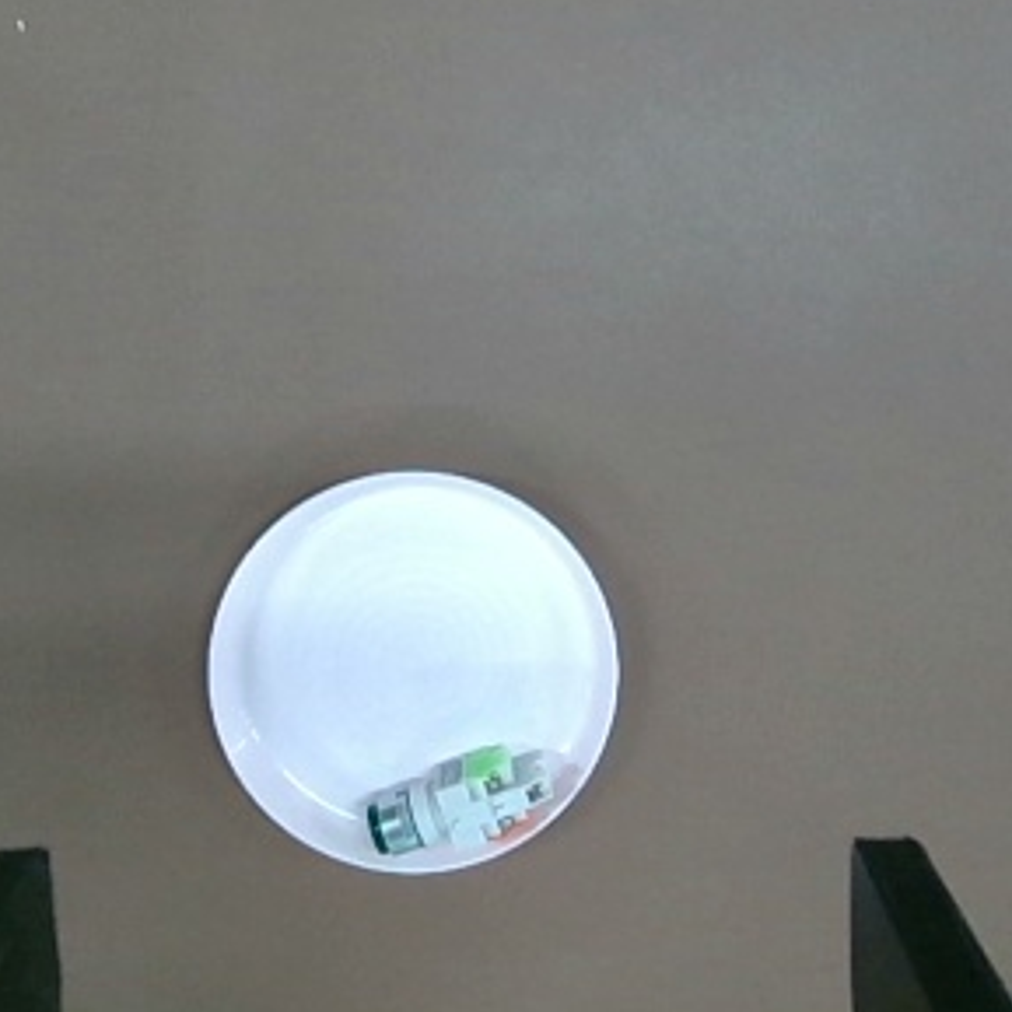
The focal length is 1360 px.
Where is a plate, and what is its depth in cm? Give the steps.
Pixel: (407, 625)
Opposite edges: (211, 672), (614, 672)
Size in pixels = 614 - 211 = 403 px
Physical size ≈ 18.3 cm
Distance from the camera = focal length * physical size / size in pixels = 1360 * 18.3 / 403 = 61.8 cm
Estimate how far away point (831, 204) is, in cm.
62.2
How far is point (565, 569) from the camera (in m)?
0.621
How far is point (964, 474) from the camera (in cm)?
63.2
